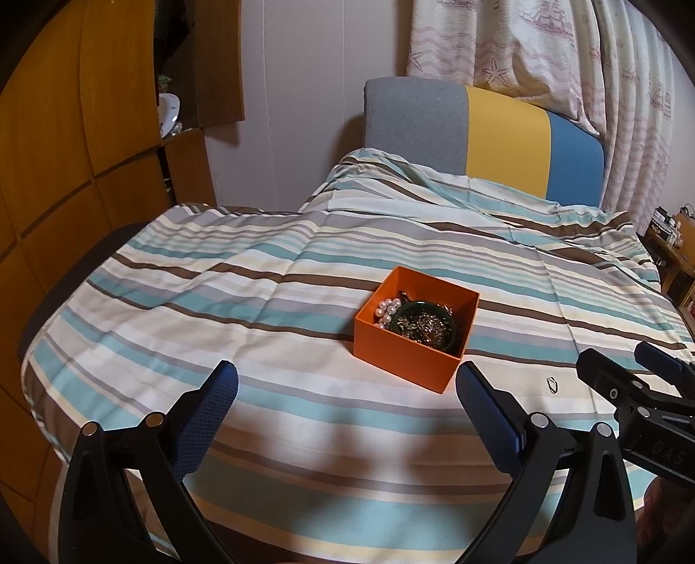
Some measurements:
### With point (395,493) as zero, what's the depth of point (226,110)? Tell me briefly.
By about 0.858 m.

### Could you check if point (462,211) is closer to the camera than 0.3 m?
No

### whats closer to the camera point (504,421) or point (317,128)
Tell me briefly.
Point (504,421) is nearer the lens.

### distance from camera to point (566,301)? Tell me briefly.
0.340 m or so.

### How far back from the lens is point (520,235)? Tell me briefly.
It's roughly 0.517 m from the lens.

